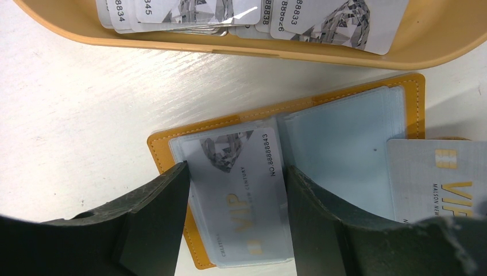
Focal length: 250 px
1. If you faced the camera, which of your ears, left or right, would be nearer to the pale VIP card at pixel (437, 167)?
left
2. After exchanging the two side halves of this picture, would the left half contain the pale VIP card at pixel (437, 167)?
yes
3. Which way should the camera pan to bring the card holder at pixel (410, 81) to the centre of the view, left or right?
right
